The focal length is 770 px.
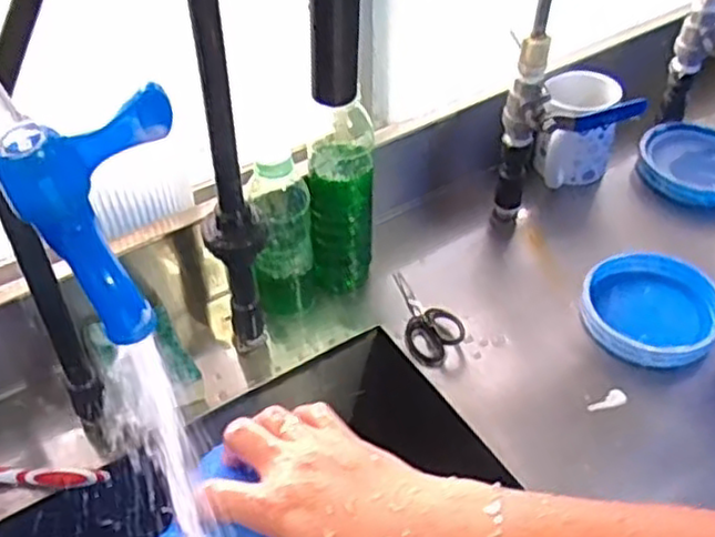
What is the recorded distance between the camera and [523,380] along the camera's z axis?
0.680 meters

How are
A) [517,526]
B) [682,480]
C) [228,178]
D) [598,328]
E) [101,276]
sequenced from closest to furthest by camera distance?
[101,276] < [517,526] < [228,178] < [682,480] < [598,328]

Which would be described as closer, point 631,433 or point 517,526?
point 517,526

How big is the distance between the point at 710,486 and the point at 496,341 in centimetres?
21.0

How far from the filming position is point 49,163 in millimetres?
268

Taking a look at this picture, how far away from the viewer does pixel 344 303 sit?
0.757 meters

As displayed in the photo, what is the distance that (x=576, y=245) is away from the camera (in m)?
0.895

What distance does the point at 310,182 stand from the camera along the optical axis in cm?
67.5

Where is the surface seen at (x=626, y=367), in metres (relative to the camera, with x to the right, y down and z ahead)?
(0.237, 0.087, 0.686)

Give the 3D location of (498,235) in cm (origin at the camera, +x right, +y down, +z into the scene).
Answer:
(15.5, -3.6, 85.5)

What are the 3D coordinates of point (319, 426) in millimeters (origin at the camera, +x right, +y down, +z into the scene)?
(-22, 91, 443)

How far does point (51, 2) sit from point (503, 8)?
48.9cm

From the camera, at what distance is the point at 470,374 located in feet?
2.266

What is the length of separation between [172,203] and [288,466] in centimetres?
38.7

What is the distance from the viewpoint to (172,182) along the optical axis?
2.374 ft

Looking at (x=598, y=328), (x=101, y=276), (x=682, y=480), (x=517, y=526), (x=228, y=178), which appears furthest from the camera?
(x=598, y=328)

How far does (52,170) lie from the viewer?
27.0cm

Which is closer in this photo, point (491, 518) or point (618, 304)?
point (491, 518)

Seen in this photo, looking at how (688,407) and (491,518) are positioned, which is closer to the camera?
(491,518)

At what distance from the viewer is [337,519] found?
0.383 meters

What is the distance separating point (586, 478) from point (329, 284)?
291 mm

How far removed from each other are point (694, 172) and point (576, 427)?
37.3cm

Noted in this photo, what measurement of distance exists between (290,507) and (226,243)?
263 millimetres
